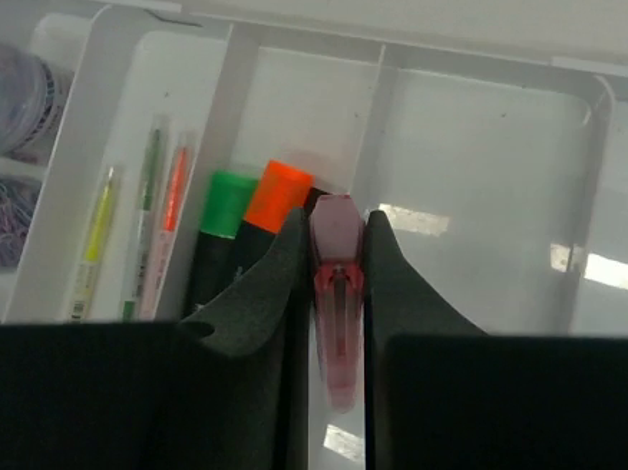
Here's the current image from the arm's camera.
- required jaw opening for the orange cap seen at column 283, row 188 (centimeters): 2
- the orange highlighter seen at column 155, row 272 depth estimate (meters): 0.29
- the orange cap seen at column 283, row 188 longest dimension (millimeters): 31
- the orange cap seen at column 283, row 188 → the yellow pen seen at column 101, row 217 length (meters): 0.12
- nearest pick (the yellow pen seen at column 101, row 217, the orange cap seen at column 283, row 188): orange cap
